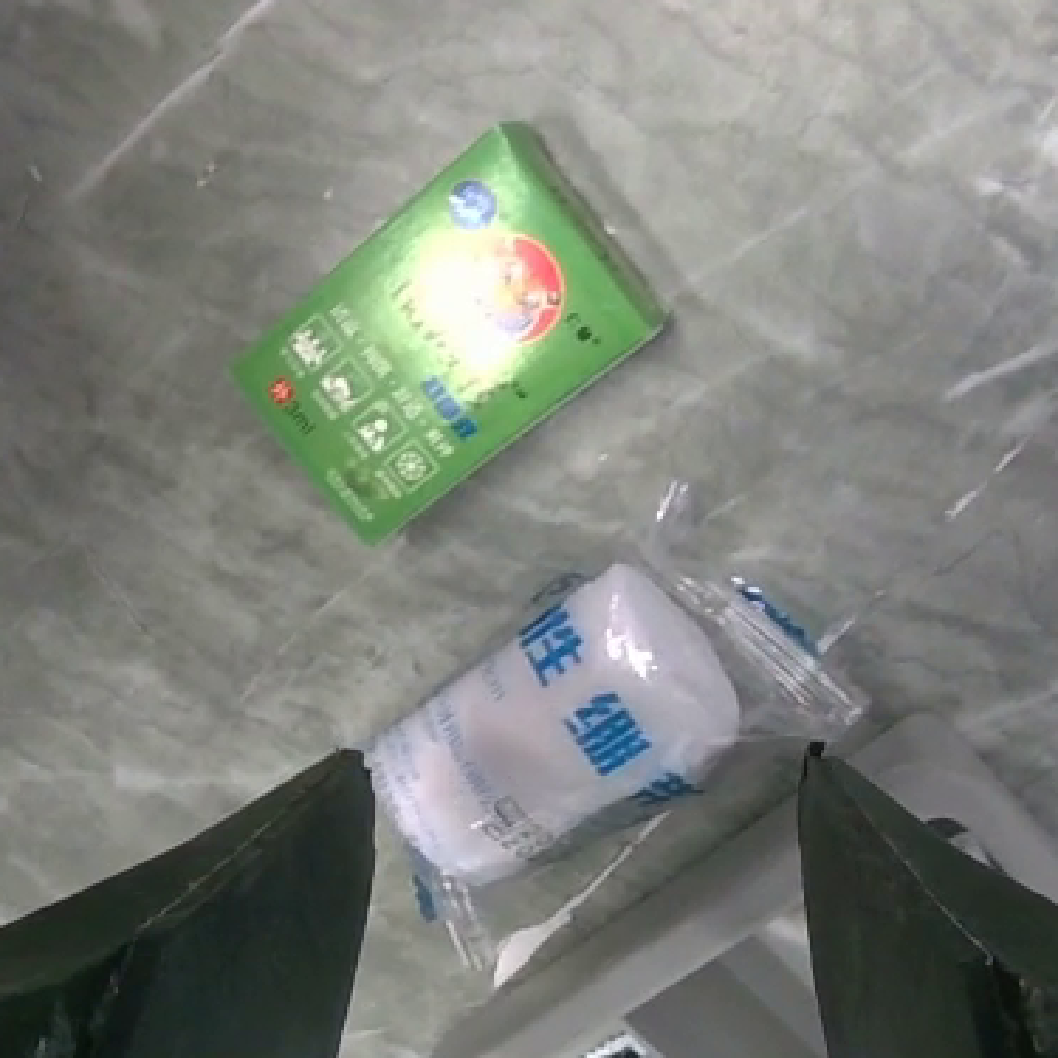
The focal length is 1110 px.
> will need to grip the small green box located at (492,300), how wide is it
Looks like 1.3 inches.
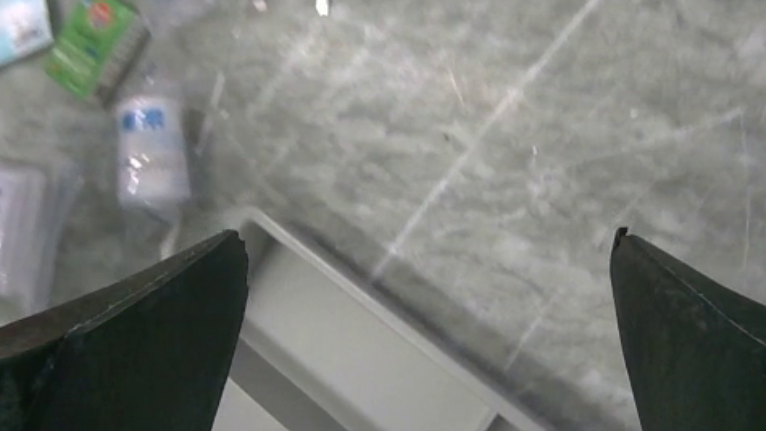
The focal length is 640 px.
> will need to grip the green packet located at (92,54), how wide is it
Looks like 1.6 inches.
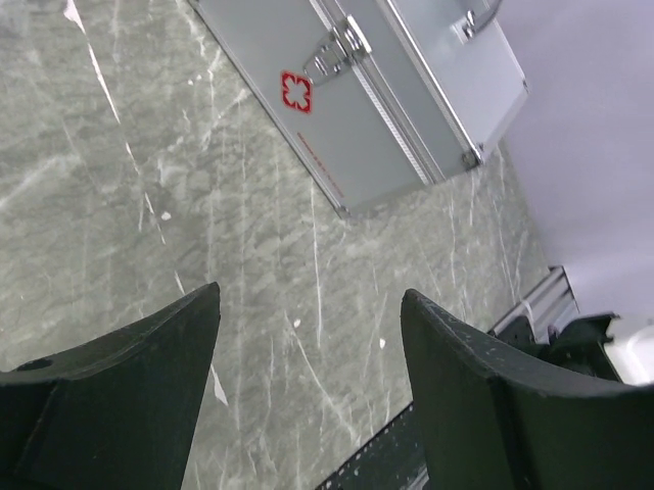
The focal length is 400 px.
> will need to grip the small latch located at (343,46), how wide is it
Looks like 1.0 inches.
